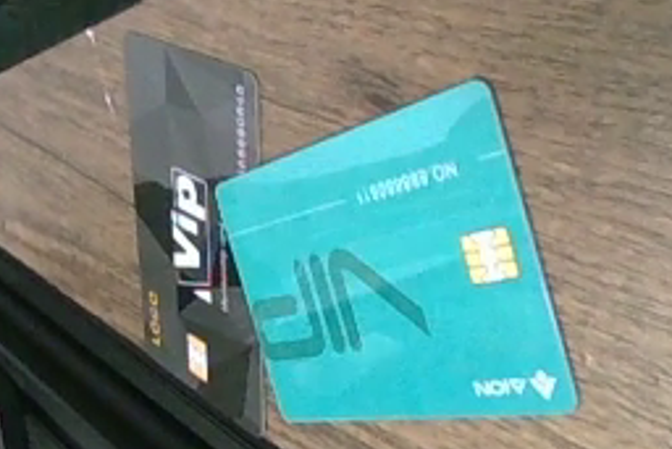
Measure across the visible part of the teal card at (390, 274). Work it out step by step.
True span ≈ 5.3 cm
Opposite edges: (350, 132), (431, 415)
Span in pixels = √((431 − 350)² + (415 − 132)²) = 294 px
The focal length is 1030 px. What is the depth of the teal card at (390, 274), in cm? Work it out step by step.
Depth = focal length × true span ÷ span in pixels = 1030 × 5.3 ÷ 294 = 18.6 cm
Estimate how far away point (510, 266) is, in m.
0.162
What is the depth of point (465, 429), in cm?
18.1
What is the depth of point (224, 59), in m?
0.210
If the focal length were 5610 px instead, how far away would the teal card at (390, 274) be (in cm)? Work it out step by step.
Depth = focal length × true span ÷ span in pixels = 5610 × 5.3 ÷ 294 = 101.1 cm
